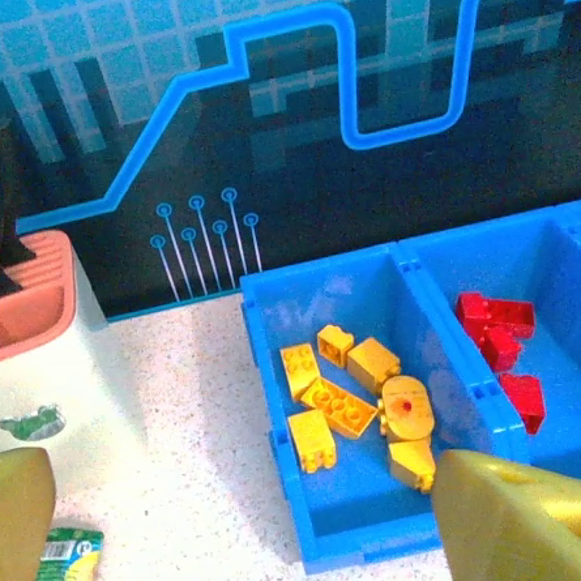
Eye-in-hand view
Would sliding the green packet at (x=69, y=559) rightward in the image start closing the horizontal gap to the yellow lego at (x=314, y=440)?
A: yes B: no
A
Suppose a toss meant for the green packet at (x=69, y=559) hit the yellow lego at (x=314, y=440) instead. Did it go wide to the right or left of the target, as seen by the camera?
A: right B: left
A
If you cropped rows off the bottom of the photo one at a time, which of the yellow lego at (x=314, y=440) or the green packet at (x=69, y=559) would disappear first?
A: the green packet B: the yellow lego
A
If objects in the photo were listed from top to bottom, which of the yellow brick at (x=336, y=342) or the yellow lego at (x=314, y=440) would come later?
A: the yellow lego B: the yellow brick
A
